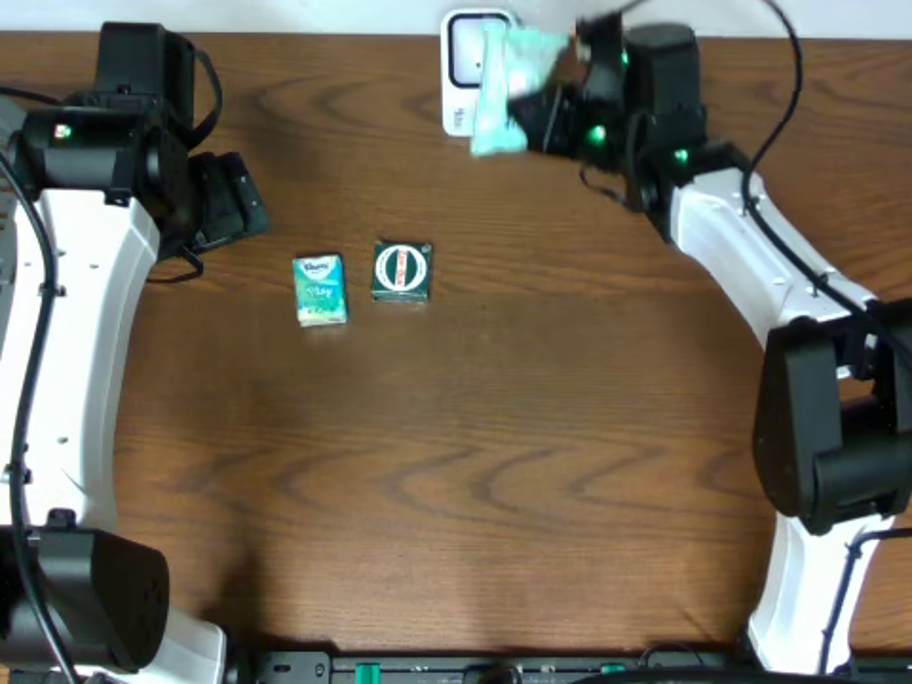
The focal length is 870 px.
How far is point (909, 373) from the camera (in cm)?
50.3
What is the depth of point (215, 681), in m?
0.668
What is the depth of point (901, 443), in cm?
51.7
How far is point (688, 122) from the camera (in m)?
0.695
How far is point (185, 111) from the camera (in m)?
0.572
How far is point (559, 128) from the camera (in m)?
0.783
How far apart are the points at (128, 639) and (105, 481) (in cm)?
8.1
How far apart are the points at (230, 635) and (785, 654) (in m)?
0.431
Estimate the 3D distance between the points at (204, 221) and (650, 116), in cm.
35.8
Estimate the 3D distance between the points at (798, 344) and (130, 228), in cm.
37.9
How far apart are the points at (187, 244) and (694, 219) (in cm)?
37.7
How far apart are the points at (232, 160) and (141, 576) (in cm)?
35.5
